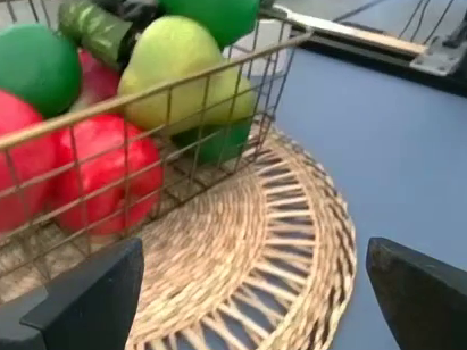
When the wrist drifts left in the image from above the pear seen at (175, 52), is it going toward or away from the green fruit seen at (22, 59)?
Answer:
toward
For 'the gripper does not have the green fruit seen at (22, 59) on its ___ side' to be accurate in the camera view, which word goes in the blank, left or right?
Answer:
right
